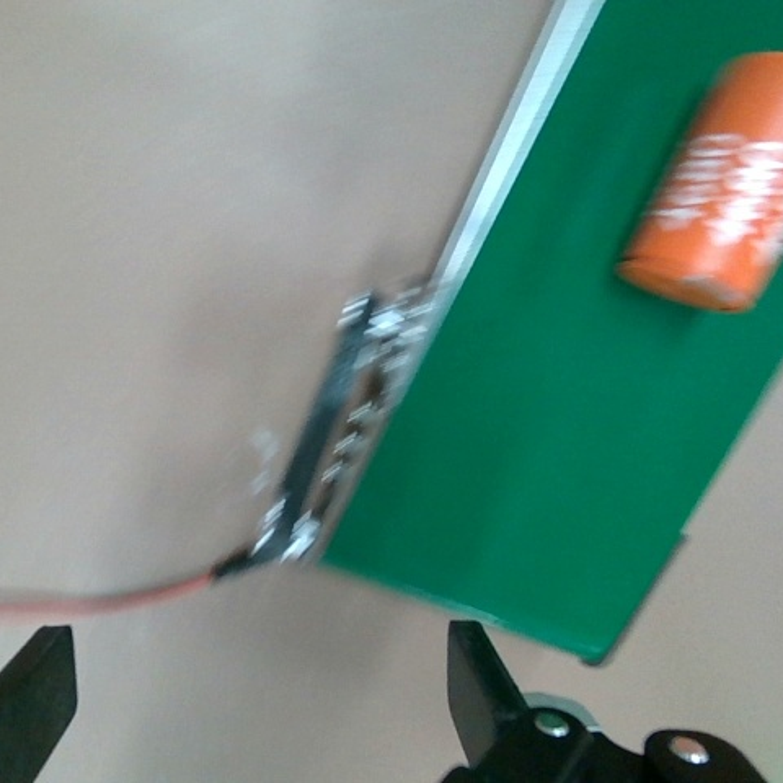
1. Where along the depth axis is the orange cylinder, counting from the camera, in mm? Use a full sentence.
In this image, the depth of the orange cylinder is roughly 220 millimeters.
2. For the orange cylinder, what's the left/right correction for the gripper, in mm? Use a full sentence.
The TCP must translate sideways to align with the orange cylinder, by 162 millimeters right.
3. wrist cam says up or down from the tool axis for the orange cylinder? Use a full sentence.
For the fingers to point right at the orange cylinder, the wrist-cam view says move up.
